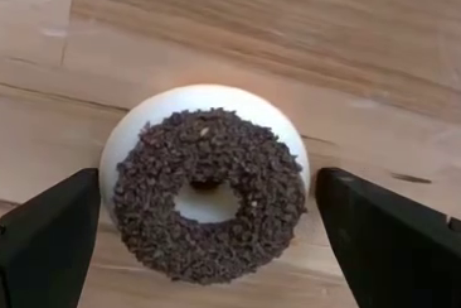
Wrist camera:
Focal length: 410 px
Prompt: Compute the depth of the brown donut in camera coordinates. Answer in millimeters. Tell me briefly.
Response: Estimated at 88 millimeters.

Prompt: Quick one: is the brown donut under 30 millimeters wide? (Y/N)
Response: N.

